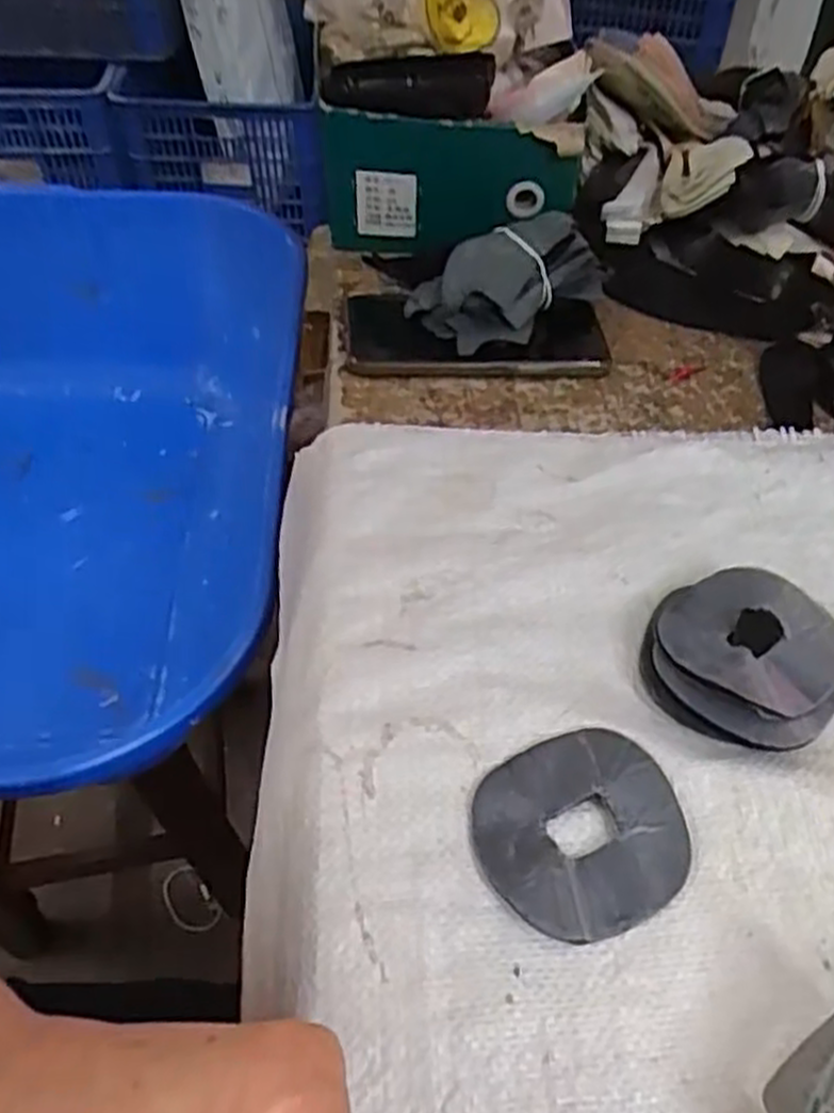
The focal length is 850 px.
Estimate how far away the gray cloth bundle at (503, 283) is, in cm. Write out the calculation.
Opposite edges: (407, 317), (568, 214)
Actual size ~ 12.2 cm
Size in the image = sqrt((568 - 407)**2 + (317 - 214)**2) = 191 px
Depth = focal length * actual size / size in the image = 850 * 12.2 / 191 = 54.3 cm
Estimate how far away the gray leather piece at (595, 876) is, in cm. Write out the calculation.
Opposite edges: (488, 885), (674, 792)
Actual size ~ 8.0 cm
Size in the image = sqrt((674 - 488)**2 + (885 - 792)**2) = 208 px
Depth = focal length * actual size / size in the image = 850 * 8.0 / 208 = 32.7 cm
